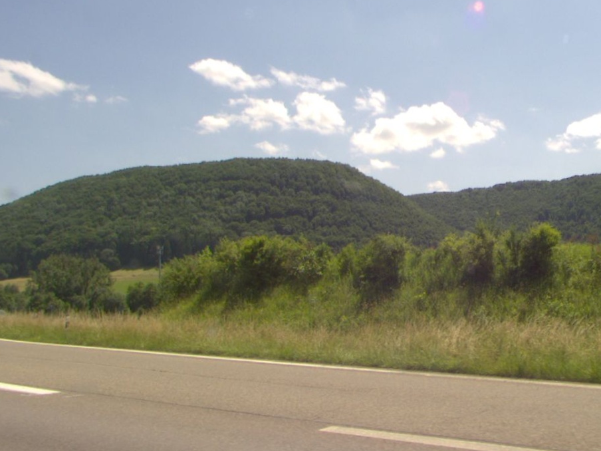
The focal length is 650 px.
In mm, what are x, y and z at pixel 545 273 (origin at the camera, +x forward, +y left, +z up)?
(28496, -11149, -2042)

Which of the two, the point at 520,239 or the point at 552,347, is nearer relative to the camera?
the point at 552,347

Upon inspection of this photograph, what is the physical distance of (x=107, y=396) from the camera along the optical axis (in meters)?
10.6

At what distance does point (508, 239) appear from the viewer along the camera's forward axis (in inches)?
1168

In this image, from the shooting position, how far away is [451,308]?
28801 mm

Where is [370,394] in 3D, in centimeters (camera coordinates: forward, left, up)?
(1020, -111, -258)

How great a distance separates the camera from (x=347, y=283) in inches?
1392

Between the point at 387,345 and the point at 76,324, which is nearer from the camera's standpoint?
the point at 387,345

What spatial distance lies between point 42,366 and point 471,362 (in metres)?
9.77

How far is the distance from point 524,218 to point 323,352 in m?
16.5

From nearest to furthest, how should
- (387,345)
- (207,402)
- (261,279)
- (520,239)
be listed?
(207,402) < (387,345) < (520,239) < (261,279)

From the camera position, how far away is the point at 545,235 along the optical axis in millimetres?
28204

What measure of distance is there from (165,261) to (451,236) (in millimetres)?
22509

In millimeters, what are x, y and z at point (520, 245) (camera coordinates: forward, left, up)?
(29594, -10305, -861)

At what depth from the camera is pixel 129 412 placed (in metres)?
9.02

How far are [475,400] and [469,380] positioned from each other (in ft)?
8.50

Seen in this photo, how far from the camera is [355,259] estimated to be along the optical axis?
117 feet

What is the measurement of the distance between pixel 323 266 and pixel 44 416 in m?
30.0

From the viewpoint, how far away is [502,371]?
41.0 ft

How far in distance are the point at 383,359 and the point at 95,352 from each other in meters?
9.69

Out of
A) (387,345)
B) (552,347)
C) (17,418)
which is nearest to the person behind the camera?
(17,418)

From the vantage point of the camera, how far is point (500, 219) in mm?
31094

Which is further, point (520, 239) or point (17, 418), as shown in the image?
point (520, 239)
